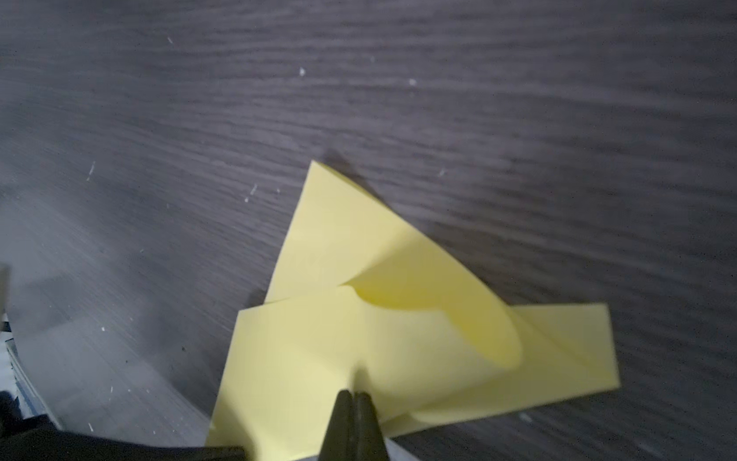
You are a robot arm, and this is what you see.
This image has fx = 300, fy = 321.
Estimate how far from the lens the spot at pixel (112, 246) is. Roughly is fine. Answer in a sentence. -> By my estimate, the spot at pixel (112, 246) is 17 centimetres from the camera.
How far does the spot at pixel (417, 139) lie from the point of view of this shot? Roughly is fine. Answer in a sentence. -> Seen from the camera, the spot at pixel (417, 139) lies at a depth of 7 centimetres.
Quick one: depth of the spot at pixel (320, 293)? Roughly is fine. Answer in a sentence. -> Along the camera's viewing axis, the spot at pixel (320, 293) is 10 centimetres out.
